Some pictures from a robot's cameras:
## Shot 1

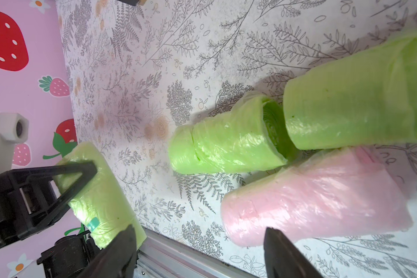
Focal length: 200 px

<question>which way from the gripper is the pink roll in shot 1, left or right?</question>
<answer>right</answer>
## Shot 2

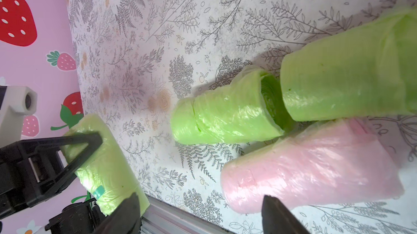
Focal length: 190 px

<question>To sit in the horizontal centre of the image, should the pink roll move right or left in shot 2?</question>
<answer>left</answer>
